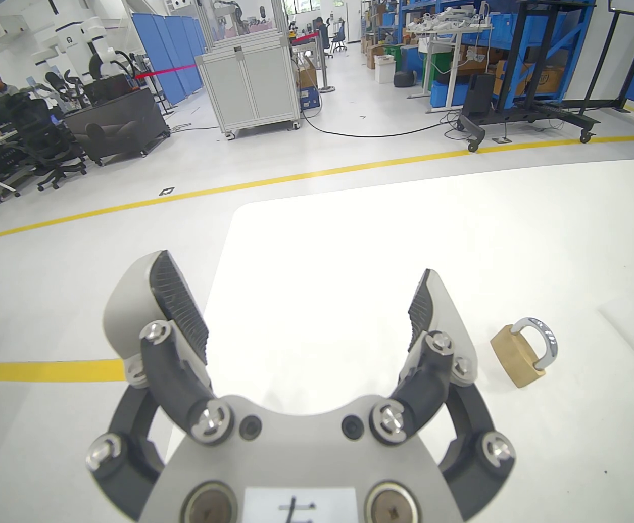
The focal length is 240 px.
Relative to the camera, the point at x=552, y=107 sits at a depth of 6.0 ft.
The padlock at pixel x=519, y=355 sits 0.7 ft from the camera.
The point at x=200, y=171 has a depth from the camera of 7.7 ft.
The direct distance between the point at x=419, y=218 and the padlock at pixel x=519, y=355 works out to 0.7 ft.
The Euclidean distance from the point at x=507, y=37 to the point at x=552, y=107 measures 2.5 ft.
The distance between the lens and the point at x=483, y=45 is 7.2 ft.
The depth of the point at x=362, y=183 minus the depth of the point at x=549, y=394 comes out to 5.0 ft.
From the lens, the point at x=507, y=37 is about 6.3 ft away.
